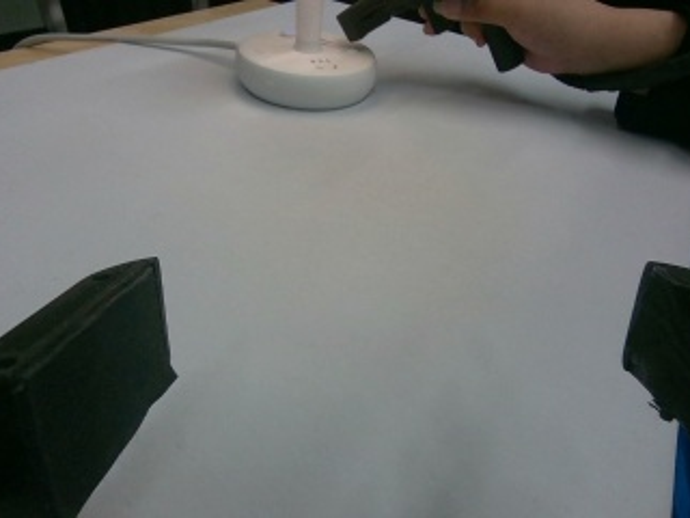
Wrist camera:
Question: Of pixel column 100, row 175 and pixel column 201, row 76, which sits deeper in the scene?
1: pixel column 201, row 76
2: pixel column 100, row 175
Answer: 1: pixel column 201, row 76

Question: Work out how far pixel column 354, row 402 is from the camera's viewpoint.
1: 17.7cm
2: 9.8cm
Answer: 1: 17.7cm

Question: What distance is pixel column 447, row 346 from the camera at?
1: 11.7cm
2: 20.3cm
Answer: 2: 20.3cm

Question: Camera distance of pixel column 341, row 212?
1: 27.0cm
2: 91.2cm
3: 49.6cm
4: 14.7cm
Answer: 1: 27.0cm

